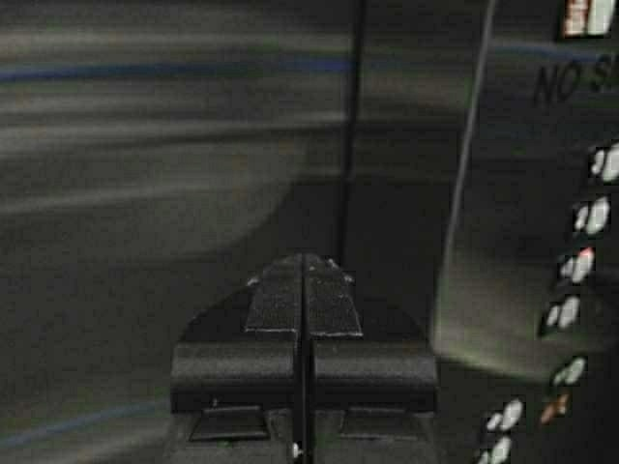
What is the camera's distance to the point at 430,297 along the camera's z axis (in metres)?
0.313

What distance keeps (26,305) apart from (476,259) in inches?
8.10

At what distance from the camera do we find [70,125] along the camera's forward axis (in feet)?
0.795

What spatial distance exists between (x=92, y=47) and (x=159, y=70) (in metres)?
0.028

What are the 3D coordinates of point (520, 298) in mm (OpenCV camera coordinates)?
(118, 28, 363)

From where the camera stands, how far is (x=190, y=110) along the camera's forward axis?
27.0 centimetres

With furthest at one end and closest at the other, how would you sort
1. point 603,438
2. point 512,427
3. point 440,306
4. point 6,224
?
1. point 603,438
2. point 512,427
3. point 440,306
4. point 6,224

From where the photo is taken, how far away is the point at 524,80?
28.0cm

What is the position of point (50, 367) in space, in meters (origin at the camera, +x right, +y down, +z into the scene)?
(-0.113, 0.051, 0.275)

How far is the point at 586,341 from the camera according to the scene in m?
0.457

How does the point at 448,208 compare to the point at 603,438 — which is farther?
the point at 603,438

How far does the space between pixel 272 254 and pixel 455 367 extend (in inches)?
4.69

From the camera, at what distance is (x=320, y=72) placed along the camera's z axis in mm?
304

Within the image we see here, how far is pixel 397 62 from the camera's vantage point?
29.1 cm

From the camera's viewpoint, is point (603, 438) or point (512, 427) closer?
point (512, 427)

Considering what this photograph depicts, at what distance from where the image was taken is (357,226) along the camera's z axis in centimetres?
34.1

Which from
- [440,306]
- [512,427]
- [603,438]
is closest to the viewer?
[440,306]

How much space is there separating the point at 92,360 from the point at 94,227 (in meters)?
0.064

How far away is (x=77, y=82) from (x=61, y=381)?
0.130 metres

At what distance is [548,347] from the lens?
419mm

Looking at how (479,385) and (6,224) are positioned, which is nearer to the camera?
(6,224)

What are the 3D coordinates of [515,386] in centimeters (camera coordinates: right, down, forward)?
(13.0, 8.8, 41.1)

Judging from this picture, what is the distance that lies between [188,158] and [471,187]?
4.97 inches
